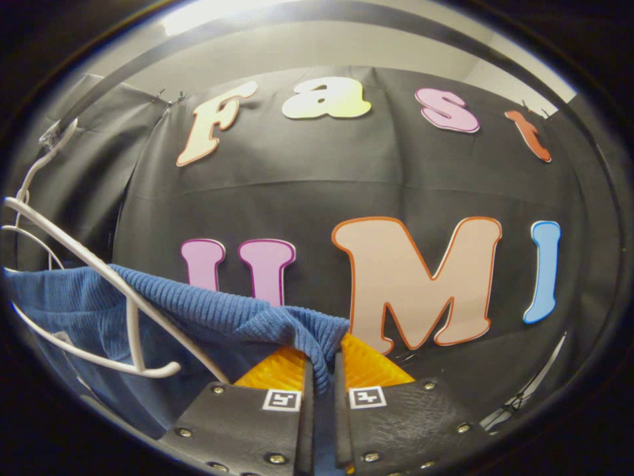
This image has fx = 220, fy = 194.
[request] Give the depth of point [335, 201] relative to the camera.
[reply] Roughly 383 mm.
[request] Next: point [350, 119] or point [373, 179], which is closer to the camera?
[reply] Point [373, 179].
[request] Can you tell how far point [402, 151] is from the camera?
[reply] Roughly 407 mm.
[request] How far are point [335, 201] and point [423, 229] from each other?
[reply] Roughly 176 mm.
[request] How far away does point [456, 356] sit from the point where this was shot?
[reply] Roughly 307 mm.
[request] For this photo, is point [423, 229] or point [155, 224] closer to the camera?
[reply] Point [423, 229].
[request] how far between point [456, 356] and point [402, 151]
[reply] Roughly 527 mm.
